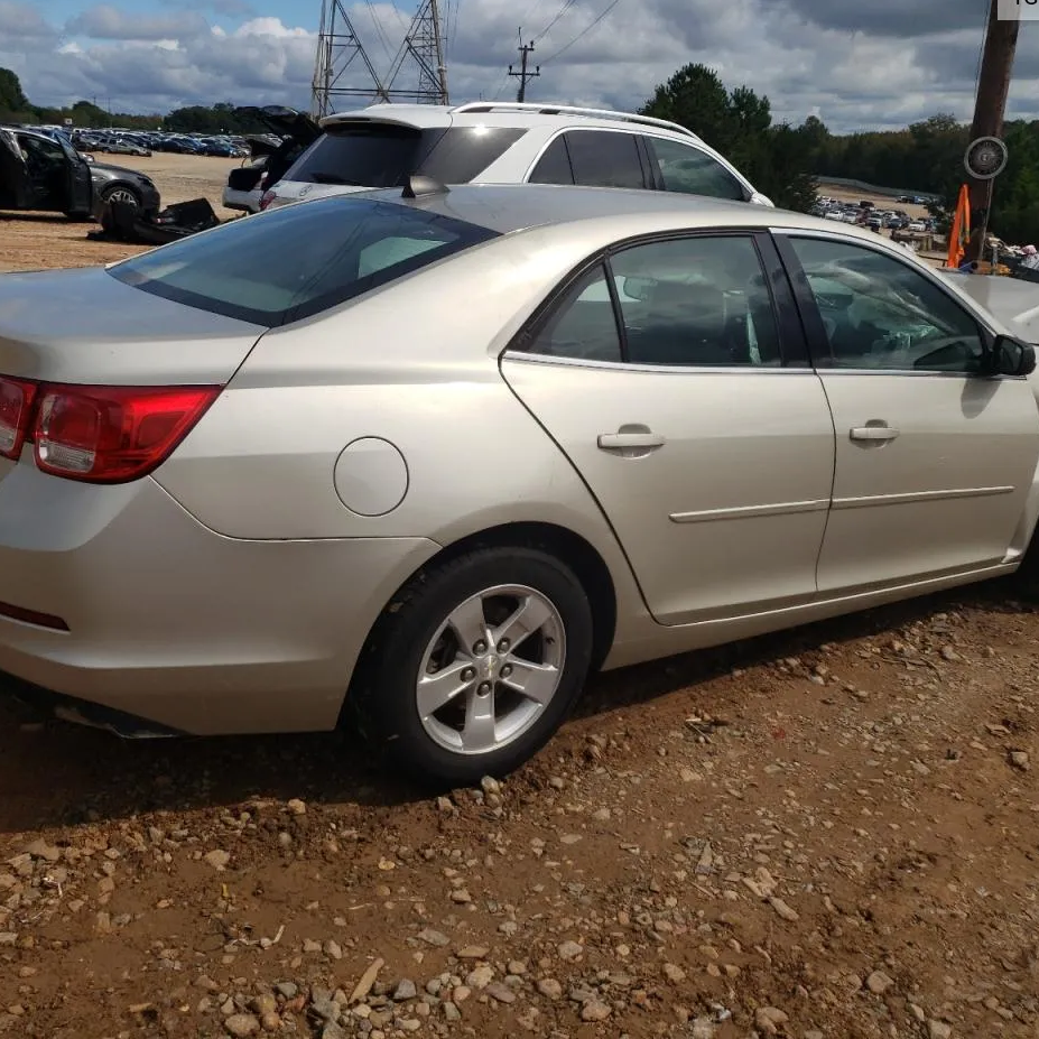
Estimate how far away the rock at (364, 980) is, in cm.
249.8
